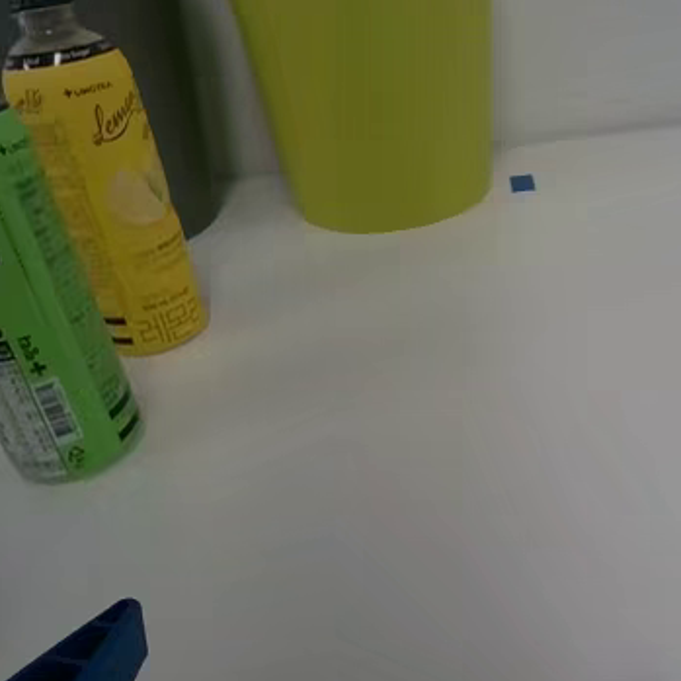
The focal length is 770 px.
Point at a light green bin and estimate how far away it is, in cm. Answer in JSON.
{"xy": [373, 41], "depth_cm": 48.9}
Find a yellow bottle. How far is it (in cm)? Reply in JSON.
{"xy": [106, 205], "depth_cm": 40.1}
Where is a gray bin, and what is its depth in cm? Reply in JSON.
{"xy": [182, 88], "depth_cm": 56.9}
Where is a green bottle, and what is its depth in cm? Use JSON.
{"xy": [38, 322], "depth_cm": 31.6}
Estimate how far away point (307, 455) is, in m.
0.356
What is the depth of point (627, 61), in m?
0.676
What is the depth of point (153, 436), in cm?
38.4
